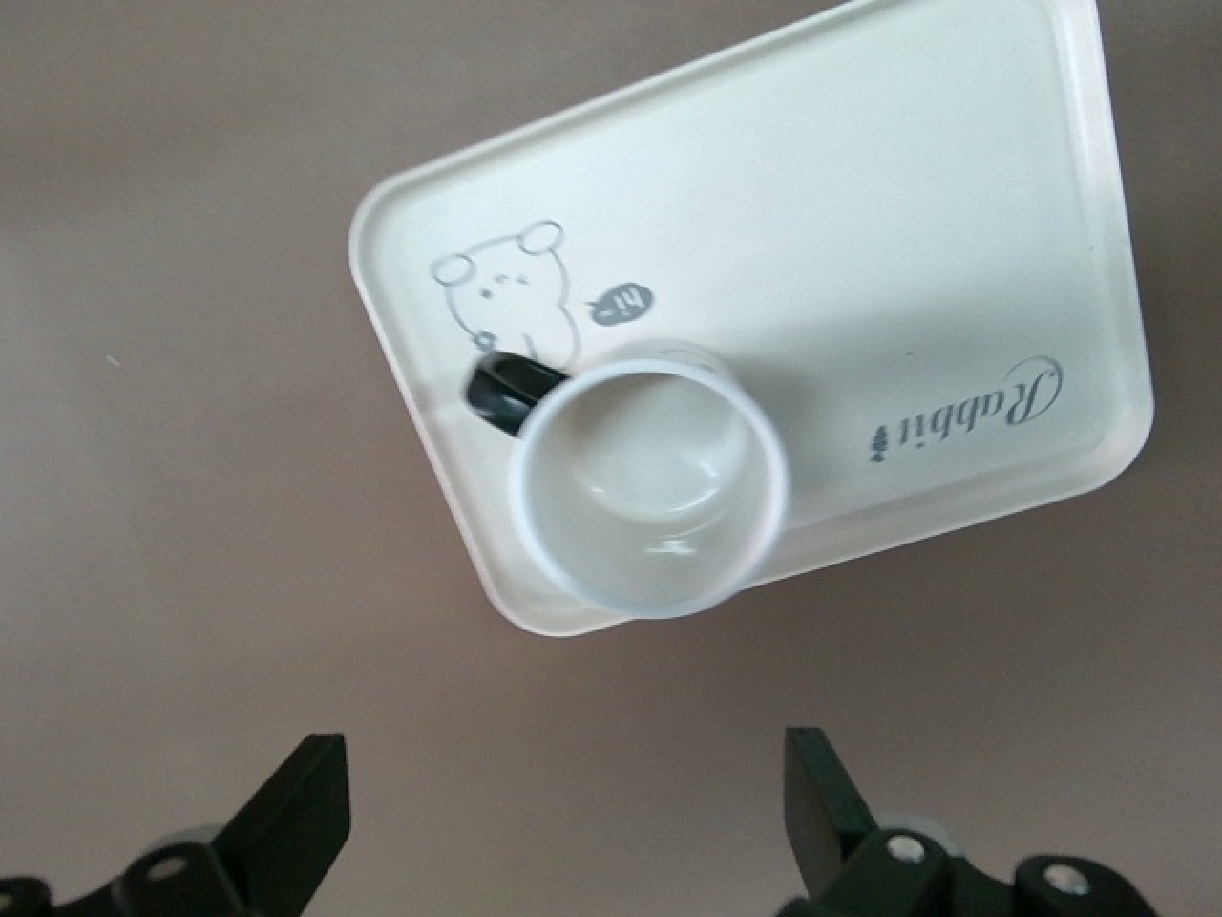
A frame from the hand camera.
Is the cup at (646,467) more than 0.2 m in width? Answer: no
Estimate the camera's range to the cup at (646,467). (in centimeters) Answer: 34.1 cm
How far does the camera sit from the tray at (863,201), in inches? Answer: 11.9 in
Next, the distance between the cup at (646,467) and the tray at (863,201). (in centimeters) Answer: 14.6 cm
